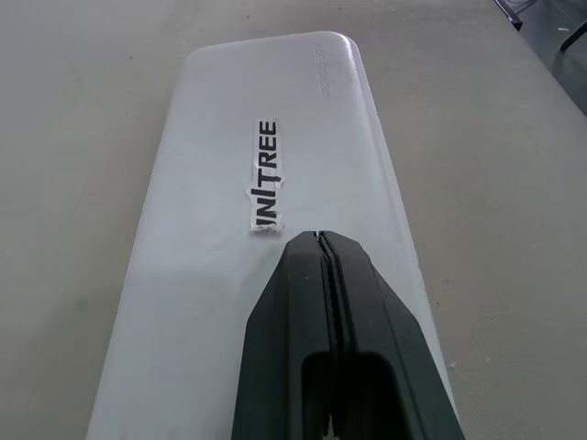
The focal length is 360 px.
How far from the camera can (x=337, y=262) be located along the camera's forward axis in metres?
0.077

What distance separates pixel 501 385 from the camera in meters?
0.104

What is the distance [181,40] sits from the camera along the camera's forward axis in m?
0.226

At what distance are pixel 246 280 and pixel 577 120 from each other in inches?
6.82

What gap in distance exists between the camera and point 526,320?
0.114m

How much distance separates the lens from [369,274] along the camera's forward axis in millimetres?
76

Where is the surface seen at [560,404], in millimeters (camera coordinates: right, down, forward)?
(76, 52, 100)

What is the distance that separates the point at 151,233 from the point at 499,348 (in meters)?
0.113

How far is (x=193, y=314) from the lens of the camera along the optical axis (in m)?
0.094

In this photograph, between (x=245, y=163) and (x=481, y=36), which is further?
(x=481, y=36)

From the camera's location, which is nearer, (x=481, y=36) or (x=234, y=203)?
(x=234, y=203)

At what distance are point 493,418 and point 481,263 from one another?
0.153ft

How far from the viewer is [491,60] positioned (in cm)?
20.2

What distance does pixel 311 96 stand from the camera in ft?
0.465

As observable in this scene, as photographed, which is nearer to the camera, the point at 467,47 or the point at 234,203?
the point at 234,203

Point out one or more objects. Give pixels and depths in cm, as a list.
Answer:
- dark logo [264, 175]: 11.8 cm

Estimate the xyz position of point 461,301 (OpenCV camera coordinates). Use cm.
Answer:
(5.4, 2.6, 11.5)

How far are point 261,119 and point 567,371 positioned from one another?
127 mm
